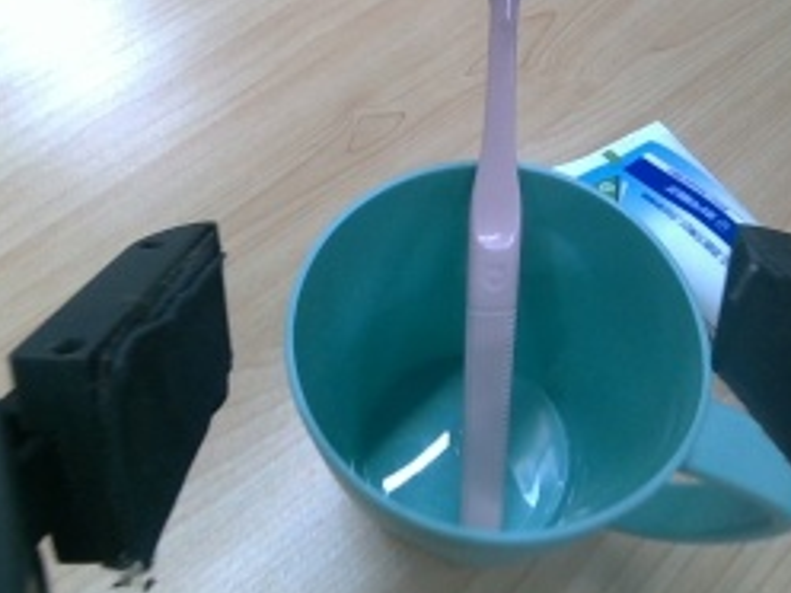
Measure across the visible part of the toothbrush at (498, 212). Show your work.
Physical span ≈ 1.2 cm
Opposite edges: (471, 212), (522, 213)
Span in the image = √((522 − 471)² + (213 − 212)²) = 51 px
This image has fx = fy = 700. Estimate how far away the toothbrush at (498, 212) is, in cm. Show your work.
Distance = focal length × physical span ÷ span in the image = 700 × 1.2 ÷ 51 = 16.5 cm
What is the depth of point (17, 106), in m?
0.302
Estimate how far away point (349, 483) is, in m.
0.130
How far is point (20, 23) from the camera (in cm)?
32.7
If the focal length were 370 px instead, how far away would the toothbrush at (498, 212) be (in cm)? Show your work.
Distance = focal length × physical span ÷ span in the image = 370 × 1.2 ÷ 51 = 8.7 cm
